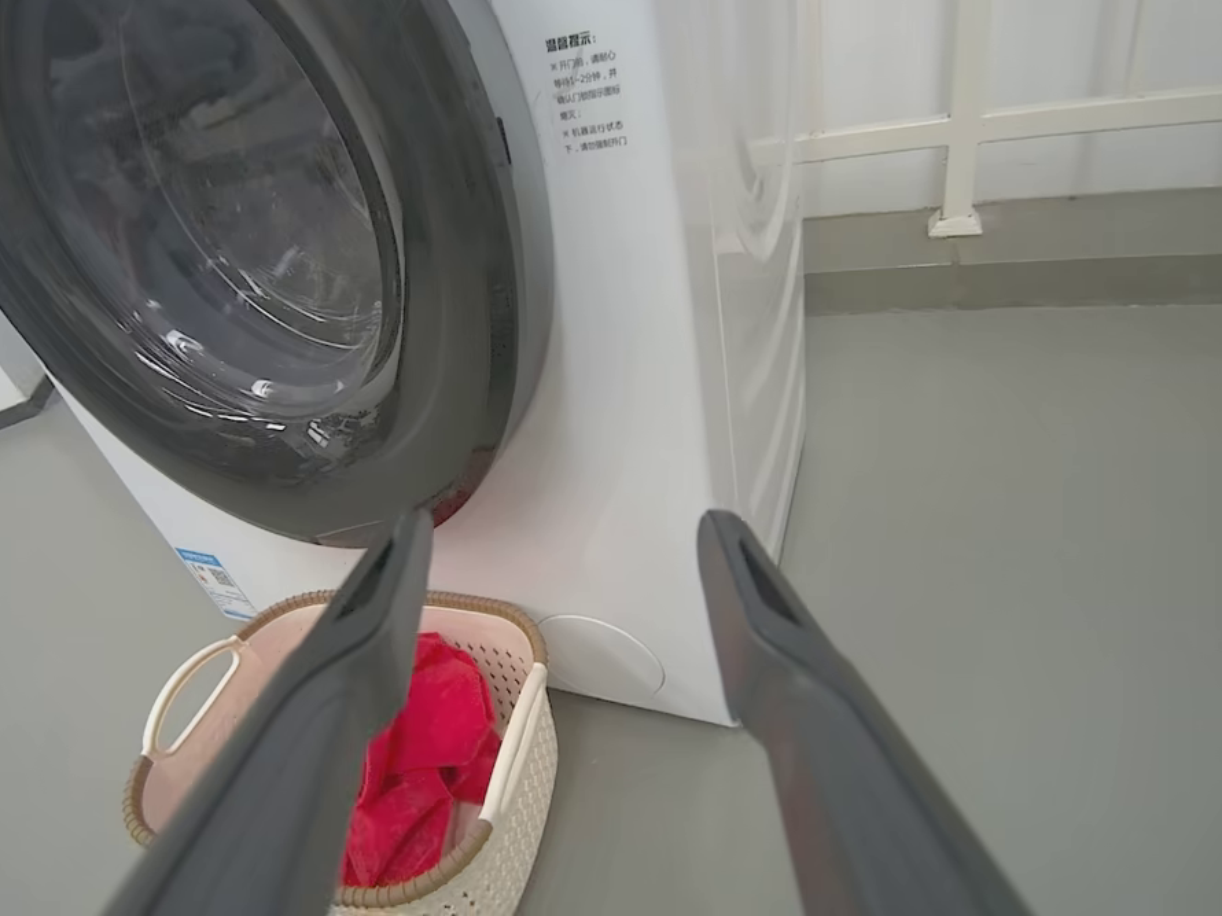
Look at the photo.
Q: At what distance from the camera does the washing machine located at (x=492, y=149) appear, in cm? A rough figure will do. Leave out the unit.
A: 31
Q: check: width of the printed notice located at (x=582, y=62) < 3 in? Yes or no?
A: Yes.
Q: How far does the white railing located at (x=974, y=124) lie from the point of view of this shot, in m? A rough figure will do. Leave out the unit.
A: 1.07
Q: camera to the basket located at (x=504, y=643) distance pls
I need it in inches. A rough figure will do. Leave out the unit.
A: 23
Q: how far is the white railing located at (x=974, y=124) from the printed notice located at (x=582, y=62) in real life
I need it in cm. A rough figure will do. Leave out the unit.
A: 109
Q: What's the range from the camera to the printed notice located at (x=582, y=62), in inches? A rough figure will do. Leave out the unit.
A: 12
